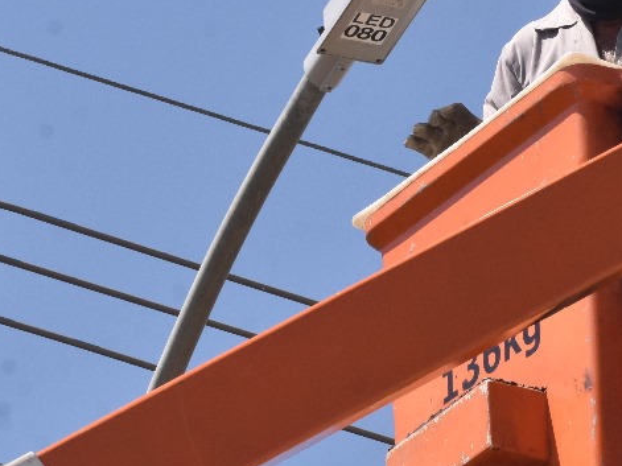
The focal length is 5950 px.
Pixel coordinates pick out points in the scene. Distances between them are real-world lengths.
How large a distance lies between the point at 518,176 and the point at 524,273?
3.65 ft

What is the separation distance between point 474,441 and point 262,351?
3.14 ft

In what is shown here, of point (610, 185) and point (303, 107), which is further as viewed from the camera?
point (303, 107)

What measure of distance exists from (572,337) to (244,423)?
1.13 m

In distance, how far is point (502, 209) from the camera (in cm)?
1134

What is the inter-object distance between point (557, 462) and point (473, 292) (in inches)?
23.9

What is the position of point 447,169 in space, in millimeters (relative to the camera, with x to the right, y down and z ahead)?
(294, -137, 12840)

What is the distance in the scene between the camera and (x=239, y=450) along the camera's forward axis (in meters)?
10.9

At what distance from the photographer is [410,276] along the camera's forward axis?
37.0ft

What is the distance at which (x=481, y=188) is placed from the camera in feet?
41.6

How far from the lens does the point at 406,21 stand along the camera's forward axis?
47.0 ft

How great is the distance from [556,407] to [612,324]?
202 mm

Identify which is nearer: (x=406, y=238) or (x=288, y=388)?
(x=288, y=388)

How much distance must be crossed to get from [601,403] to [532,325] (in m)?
0.52

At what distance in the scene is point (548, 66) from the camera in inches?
554

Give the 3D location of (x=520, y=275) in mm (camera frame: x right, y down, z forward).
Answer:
(399, 80, 11317)

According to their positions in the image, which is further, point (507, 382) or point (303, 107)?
point (303, 107)

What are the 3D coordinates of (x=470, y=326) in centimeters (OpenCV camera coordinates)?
(30, 18, 1124)

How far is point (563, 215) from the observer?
11404mm

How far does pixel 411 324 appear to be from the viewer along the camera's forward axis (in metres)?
11.2

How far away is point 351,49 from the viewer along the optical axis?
47.5 feet
